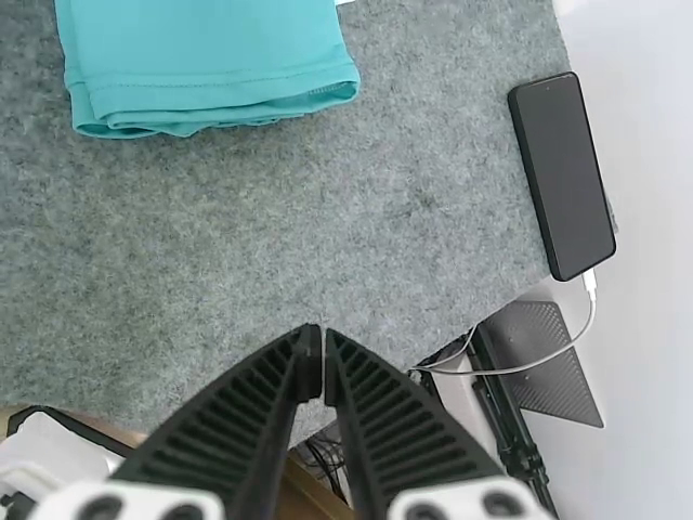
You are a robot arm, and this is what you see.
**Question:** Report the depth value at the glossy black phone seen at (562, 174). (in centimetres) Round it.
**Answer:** 41 centimetres

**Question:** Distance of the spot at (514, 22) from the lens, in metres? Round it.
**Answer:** 0.40 metres

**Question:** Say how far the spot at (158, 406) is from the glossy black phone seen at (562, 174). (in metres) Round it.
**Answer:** 0.35 metres

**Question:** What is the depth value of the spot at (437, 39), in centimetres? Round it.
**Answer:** 36 centimetres

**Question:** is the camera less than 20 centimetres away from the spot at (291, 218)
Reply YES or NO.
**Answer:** NO

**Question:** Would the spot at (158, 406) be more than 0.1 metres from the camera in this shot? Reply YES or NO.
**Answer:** YES

